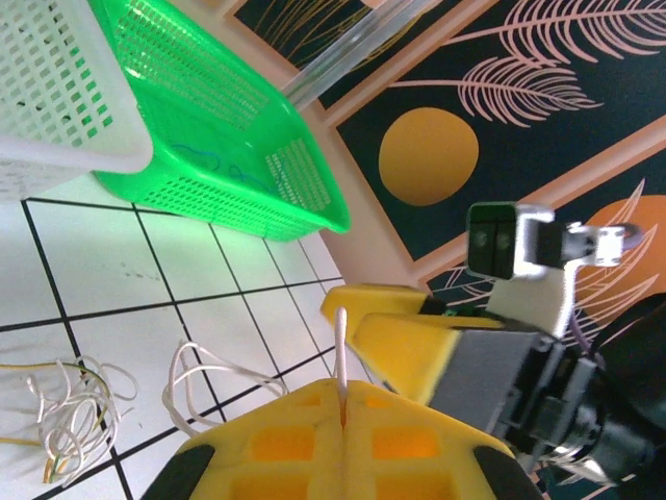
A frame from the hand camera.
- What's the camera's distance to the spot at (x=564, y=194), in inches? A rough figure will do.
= 26
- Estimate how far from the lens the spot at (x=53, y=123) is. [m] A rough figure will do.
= 0.29
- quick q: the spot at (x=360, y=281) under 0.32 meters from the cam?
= No.
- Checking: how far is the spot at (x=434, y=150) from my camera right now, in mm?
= 738
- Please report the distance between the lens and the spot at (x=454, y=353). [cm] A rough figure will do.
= 16
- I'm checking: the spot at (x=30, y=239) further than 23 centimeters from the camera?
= Yes.
